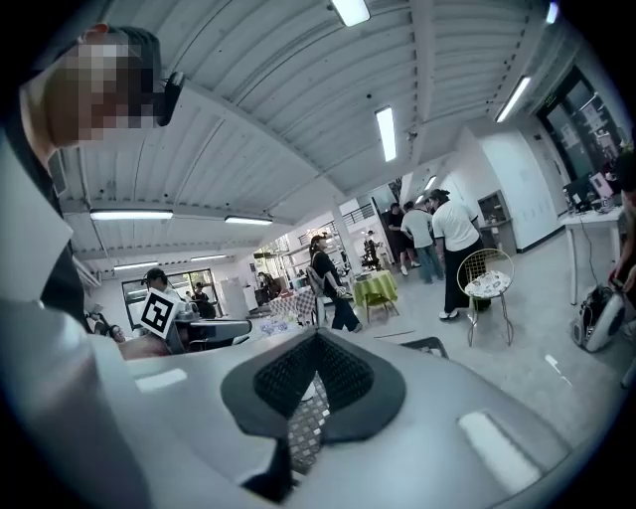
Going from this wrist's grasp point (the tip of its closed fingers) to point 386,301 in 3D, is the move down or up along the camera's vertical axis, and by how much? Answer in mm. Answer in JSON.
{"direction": "down", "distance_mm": 670}

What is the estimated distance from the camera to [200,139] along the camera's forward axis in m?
1.178

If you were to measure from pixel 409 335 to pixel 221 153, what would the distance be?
10.671 feet

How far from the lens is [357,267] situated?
387.7 cm

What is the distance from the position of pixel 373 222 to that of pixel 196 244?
5.582 m

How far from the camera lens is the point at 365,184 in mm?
3633

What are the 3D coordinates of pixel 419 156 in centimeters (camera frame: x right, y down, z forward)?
(218.3, -211.6, 254.2)

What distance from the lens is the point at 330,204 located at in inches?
160.31

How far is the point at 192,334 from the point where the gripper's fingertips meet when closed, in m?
0.219

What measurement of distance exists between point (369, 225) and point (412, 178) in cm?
203.4

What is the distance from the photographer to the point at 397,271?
421.4cm

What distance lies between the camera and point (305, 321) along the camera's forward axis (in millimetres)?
2728

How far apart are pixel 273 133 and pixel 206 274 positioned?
5009 mm

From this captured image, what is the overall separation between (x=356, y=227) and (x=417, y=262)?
2364 mm

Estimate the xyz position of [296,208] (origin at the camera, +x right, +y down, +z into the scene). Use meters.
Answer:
(-0.596, -1.237, 3.903)

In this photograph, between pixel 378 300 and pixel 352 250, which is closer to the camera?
pixel 378 300

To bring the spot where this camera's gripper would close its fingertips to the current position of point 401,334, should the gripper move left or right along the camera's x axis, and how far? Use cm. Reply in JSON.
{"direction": "right", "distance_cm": 103.3}

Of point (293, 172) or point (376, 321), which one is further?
point (293, 172)

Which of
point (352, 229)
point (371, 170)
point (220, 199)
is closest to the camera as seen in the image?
point (220, 199)

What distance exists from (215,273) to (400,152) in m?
6.339

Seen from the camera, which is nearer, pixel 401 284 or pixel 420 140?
pixel 420 140

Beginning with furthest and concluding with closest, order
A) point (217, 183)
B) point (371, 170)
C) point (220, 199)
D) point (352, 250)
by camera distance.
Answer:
1. point (352, 250)
2. point (371, 170)
3. point (220, 199)
4. point (217, 183)

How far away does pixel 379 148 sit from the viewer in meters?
2.415

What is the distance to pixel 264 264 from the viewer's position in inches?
185.66

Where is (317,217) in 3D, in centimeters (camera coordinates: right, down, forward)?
(-3.9, -108.2, 428.9)

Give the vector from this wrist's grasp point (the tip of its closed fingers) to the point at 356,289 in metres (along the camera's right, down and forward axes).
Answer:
(0.581, 0.492, 2.127)

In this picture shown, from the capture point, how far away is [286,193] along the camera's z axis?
10.192ft
